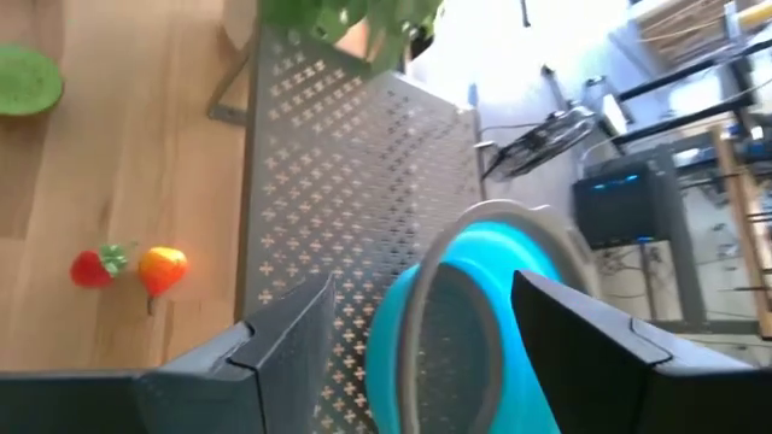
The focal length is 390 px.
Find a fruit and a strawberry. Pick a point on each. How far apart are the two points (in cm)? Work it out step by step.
Fruit: pixel (162, 261), depth ≈ 28.4 cm
Strawberry: pixel (98, 265), depth ≈ 26.6 cm
Difference across the image ≈ 3.4 cm
Depth difference = 28.4 - 26.6 = 1.8 cm
Distance = √(difference across the image² + depth difference²) = √(3.4² + 1.8²) = 3.8 cm
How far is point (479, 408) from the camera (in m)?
0.296
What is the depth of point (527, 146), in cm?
177.0
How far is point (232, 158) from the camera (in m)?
0.361
